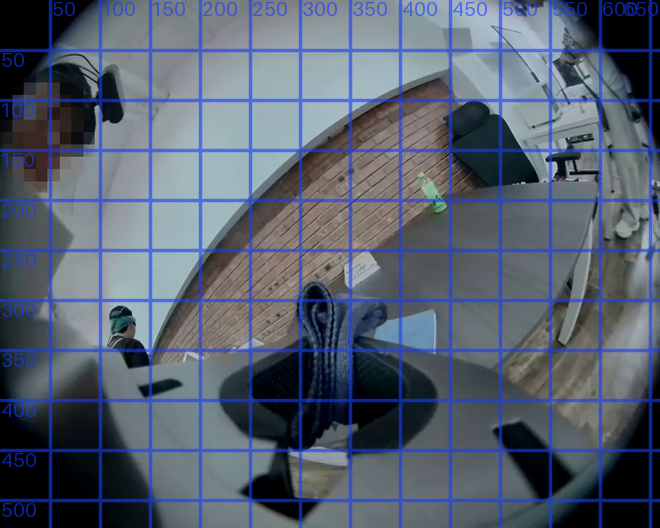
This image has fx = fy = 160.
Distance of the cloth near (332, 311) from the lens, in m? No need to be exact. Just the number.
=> 0.10
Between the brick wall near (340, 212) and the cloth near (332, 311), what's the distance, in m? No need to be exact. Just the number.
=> 0.82
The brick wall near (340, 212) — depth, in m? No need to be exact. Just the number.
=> 0.85
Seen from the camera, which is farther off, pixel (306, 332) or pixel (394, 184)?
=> pixel (394, 184)
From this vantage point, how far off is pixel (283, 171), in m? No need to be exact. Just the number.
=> 0.74
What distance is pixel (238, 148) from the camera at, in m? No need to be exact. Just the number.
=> 0.64
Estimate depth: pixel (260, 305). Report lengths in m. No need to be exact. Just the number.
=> 1.04
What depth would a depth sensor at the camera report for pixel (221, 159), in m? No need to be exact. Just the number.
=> 0.65
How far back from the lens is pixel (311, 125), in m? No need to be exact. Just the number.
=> 0.61
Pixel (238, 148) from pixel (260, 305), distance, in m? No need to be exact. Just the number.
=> 0.99
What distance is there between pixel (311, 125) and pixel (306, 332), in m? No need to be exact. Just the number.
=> 0.88
